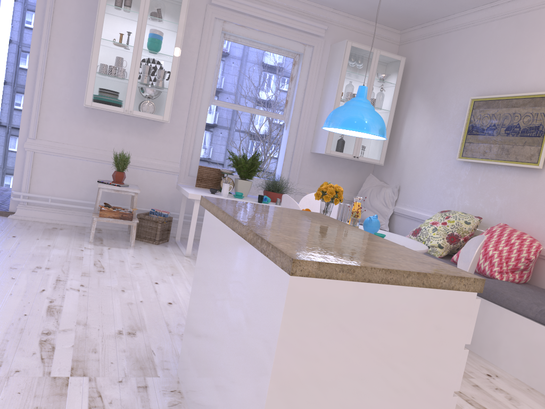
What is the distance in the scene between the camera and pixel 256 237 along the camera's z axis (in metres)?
1.49

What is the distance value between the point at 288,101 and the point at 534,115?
2.76 metres

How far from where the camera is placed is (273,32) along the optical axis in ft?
17.9

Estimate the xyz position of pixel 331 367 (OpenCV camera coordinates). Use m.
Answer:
(0.16, 0.45, 1.31)

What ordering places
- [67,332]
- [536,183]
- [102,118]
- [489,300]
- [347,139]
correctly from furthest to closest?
[347,139]
[102,118]
[536,183]
[489,300]
[67,332]

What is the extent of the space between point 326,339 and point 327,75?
15.9ft

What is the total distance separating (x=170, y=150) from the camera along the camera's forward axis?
526 cm

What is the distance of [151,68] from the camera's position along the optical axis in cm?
468

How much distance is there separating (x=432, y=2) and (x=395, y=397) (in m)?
4.49

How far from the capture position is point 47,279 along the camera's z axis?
3181 millimetres

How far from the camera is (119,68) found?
4.58m

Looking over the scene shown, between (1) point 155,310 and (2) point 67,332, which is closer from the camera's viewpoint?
(2) point 67,332

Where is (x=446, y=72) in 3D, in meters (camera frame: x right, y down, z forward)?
(1.89, -1.43, 5.13)

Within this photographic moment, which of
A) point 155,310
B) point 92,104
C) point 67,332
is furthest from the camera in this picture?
point 92,104

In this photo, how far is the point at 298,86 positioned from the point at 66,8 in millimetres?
2622

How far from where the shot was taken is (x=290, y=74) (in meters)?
5.75

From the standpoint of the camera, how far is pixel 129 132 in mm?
5075

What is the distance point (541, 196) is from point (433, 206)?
1270mm

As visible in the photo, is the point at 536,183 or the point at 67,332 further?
the point at 536,183

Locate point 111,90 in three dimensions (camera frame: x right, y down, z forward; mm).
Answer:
(-1563, -1103, 4582)

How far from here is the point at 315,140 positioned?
18.8 ft

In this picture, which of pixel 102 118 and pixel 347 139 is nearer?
pixel 102 118

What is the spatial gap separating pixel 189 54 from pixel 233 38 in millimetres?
590
